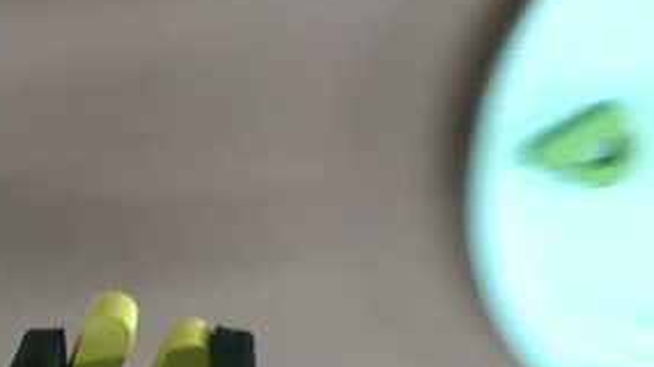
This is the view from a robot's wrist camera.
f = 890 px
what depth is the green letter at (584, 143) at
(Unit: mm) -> 271 mm
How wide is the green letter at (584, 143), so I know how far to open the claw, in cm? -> 2.9 cm
